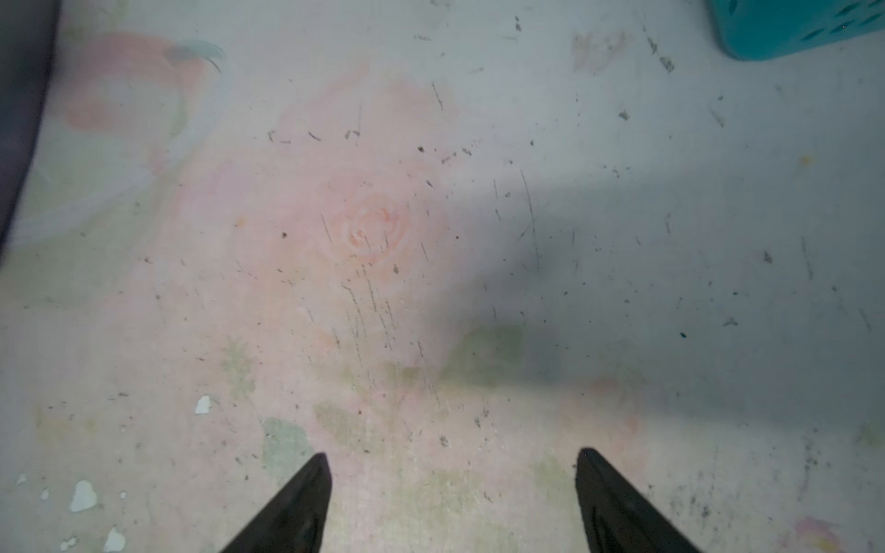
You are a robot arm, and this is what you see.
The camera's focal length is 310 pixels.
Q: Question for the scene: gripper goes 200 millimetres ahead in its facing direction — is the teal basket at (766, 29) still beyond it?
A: No.
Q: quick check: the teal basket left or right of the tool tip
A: Right.
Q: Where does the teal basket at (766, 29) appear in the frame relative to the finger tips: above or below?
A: Above.
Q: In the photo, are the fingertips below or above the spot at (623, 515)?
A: Above.
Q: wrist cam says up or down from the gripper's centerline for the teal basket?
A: Up.
